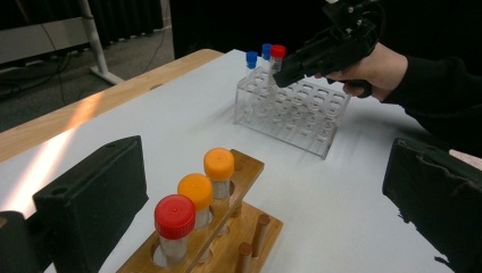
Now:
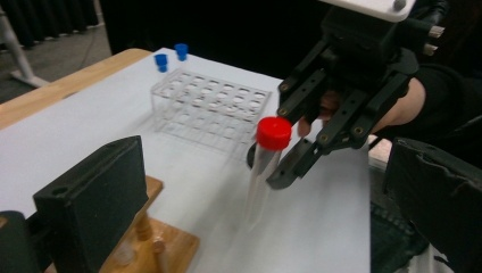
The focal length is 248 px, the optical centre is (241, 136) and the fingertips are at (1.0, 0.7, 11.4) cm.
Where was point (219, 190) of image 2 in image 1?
[296, 182]
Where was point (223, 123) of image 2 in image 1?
[301, 120]
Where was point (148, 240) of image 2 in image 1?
[237, 217]
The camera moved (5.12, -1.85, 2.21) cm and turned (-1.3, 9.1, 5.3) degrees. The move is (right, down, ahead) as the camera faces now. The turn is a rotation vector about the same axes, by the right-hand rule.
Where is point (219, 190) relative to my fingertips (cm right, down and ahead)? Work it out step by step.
Match in image 1: (296, 182)
Lens distortion: small
With the camera's turn undone = (296, 182) rotated by (1.3, -9.1, -5.3) degrees = (259, 172)
Shift in x = 259 - 219 = 40 px
Pixels from centre = 259 - 241 = 18 px
Depth = (focal length * move right - pixels from centre * move ahead) / shift = (248 * 5.12 - 18 * 2.21) / 40 = (1269.76 - 39.78) / 40 = 1229.98 / 40 = 30.7 cm
Right of the camera = (x - centre x) * depth / focal length = (219 - 241) * 30.7 / 248 = -2.7 cm
Down from the camera = (y - centre y) * depth / focal length = (190 - 136) * 30.7 / 248 = 6.7 cm
Offset = (right, down, depth) - fingertips = (-2.7, 6.7, 30.7) - (1.0, 0.7, 11.4) = (-3.7, 6.0, 19.3) cm
Between the fingers? no
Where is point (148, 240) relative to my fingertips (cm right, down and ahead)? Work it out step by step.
Match in image 1: (237, 217)
Lens distortion: small
With the camera's turn undone = (237, 217) rotated by (1.3, -9.1, -5.3) degrees = (205, 214)
Shift in x = 205 - 148 = 57 px
Pixels from centre = 205 - 241 = -36 px
Depth = (focal length * move right - pixels from centre * move ahead) / shift = (248 * 5.12 - (-36) * 2.21) / 57 = (1269.76 - (-79.56)) / 57 = 1349.32 / 57 = 23.7 cm
Right of the camera = (x - centre x) * depth / focal length = (148 - 241) * 23.7 / 248 = -8.9 cm
Down from the camera = (y - centre y) * depth / focal length = (240 - 136) * 23.7 / 248 = 9.9 cm
Offset = (right, down, depth) - fingertips = (-8.9, 9.9, 23.7) - (1.0, 0.7, 11.4) = (-9.9, 9.2, 12.3) cm
Between the fingers? no
